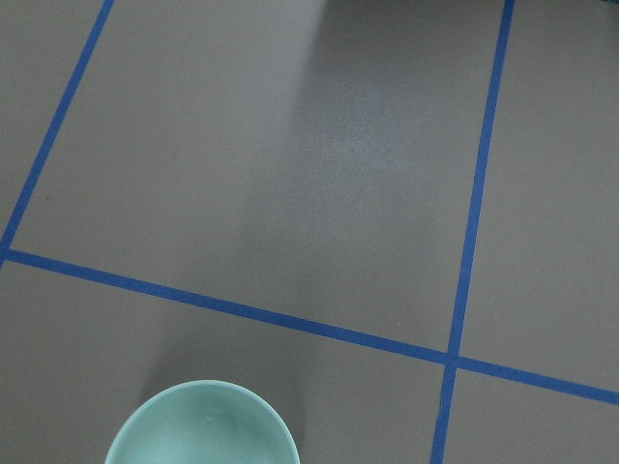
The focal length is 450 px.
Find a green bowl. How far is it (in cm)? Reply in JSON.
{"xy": [200, 420], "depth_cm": 35.5}
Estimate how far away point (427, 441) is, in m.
0.36
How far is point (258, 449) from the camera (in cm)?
35.1
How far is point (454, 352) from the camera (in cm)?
38.1
